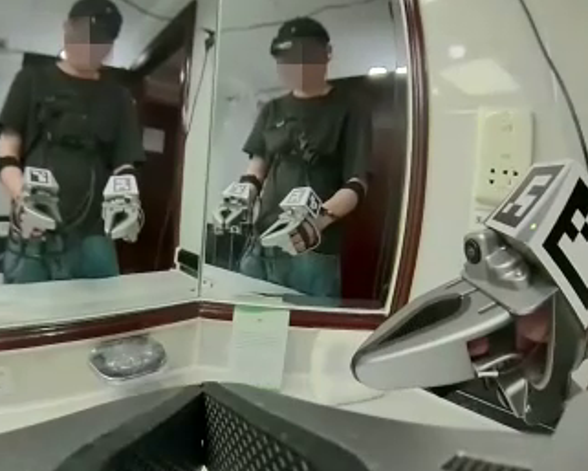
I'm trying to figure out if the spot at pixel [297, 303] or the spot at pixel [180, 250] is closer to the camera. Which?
spot at pixel [297, 303]
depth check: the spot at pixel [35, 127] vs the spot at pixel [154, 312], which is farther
spot at pixel [35, 127]
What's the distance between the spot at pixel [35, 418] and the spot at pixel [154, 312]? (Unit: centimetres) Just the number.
24.3
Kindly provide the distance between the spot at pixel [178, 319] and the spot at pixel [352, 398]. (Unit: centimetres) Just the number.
32.7
